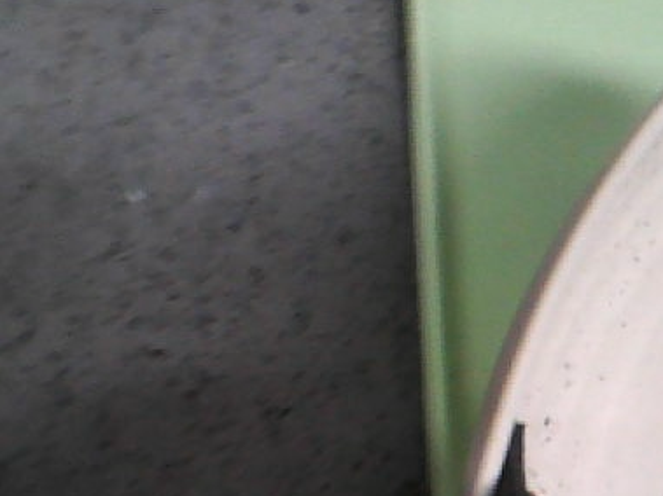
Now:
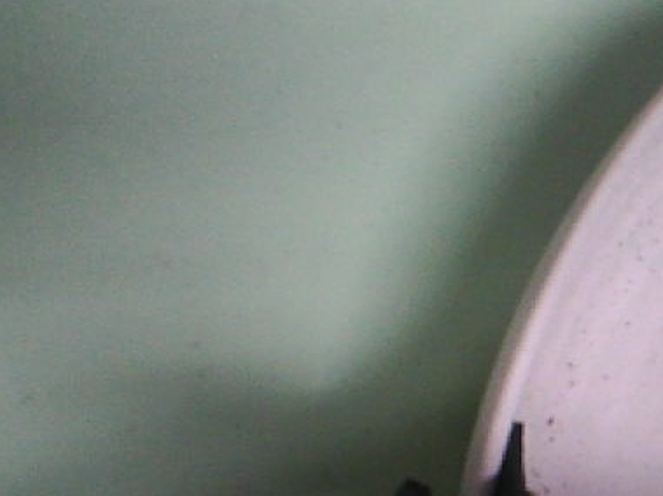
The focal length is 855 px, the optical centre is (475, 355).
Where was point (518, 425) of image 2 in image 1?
moved
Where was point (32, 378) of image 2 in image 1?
[472, 181]
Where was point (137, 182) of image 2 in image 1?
[507, 103]
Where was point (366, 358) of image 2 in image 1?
hidden
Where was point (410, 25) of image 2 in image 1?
[612, 46]
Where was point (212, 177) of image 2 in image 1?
[535, 105]
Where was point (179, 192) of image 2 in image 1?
[522, 110]
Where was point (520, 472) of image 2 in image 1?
on the gripper
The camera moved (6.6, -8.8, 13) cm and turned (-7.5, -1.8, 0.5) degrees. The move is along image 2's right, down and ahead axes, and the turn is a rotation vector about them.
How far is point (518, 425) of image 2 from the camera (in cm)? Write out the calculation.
Match in image 1: it moved, so can't triangulate
Depth by eye: about 12.5 cm
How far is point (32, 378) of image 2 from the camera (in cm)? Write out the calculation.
Match in image 1: (472, 181)
Lens distortion: small
Corrected for the turn = (472, 181) rotated by (7.5, 1.8, -0.5) degrees = (497, 60)
Parallax in x = 497 - 32 = 465 px
Pixels from centre = 497 - 475 = 22 px
Depth = (focal length * move right - pixels from centre * move ahead) / parallax = (855 * 6.6 - 22 * 13) / 465 = (5643 - 286) / 465 = 5357 / 465 = 11.5 cm
